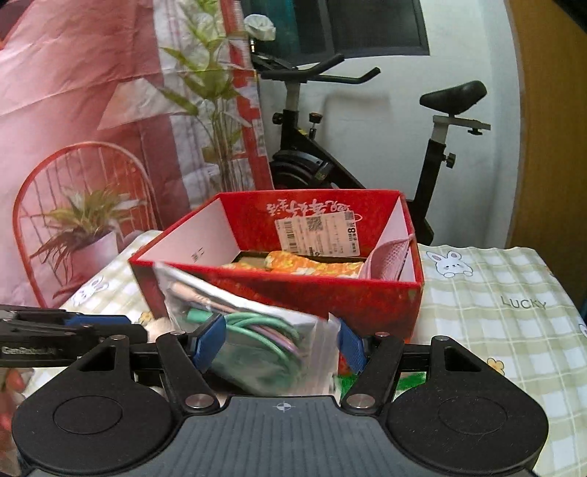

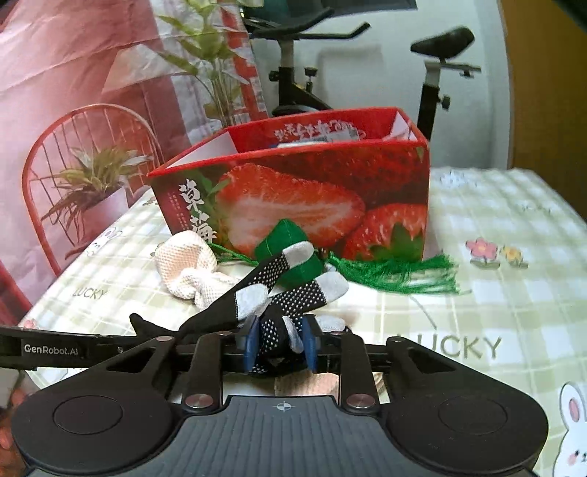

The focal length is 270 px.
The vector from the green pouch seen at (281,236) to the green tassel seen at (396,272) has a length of 12.0 centimeters.
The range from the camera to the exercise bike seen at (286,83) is 97.8 centimeters.
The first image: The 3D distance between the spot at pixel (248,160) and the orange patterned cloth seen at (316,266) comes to 68.6 centimeters.
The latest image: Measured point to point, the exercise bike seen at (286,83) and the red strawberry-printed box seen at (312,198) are 98.7 centimeters apart.
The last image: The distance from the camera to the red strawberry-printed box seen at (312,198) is 25.0 centimeters.
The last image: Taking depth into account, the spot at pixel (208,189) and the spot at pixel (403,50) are 117.0 centimeters apart.
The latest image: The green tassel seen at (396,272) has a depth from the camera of 25.6 centimeters.
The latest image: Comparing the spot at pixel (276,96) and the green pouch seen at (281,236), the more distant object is the spot at pixel (276,96).
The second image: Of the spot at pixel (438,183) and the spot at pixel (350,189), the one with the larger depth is the spot at pixel (438,183).
